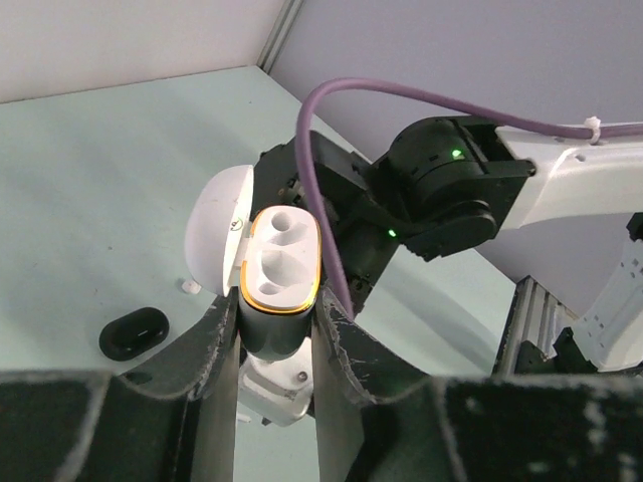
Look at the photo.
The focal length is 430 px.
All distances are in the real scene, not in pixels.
The distance from the spot at (574,367) to the spot at (279,149) is 51 centimeters.
Seen from the camera, the spot at (197,338) lies at a depth of 10 centimeters.
Of the pair the spot at (412,113) and the spot at (9,256), the one farther out is the spot at (412,113).
Out of the spot at (574,367) and the spot at (218,405), closest to the camera is the spot at (218,405).
Of the two, the spot at (159,358) and the spot at (279,149), the farther is the spot at (279,149).
